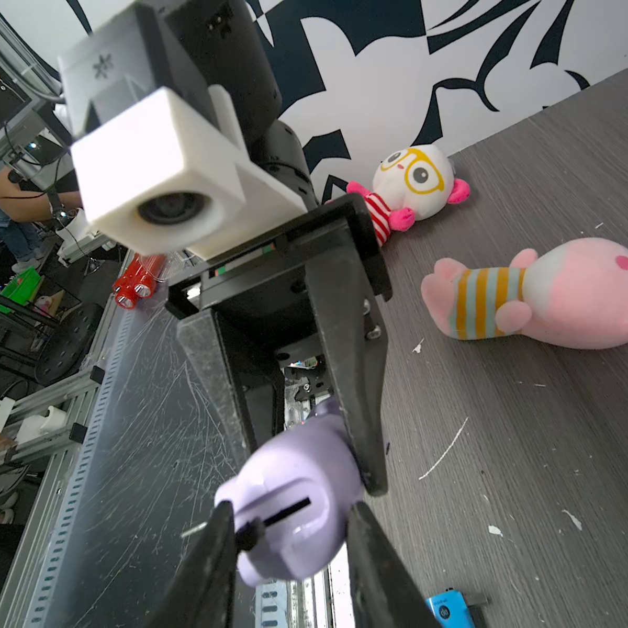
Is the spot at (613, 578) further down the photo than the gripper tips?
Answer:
yes
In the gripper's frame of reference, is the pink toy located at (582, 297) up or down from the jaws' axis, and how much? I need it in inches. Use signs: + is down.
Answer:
1.2
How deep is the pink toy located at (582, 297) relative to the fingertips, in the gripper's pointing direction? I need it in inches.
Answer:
8.4
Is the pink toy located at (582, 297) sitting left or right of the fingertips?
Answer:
right
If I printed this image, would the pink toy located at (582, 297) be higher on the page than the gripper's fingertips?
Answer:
yes
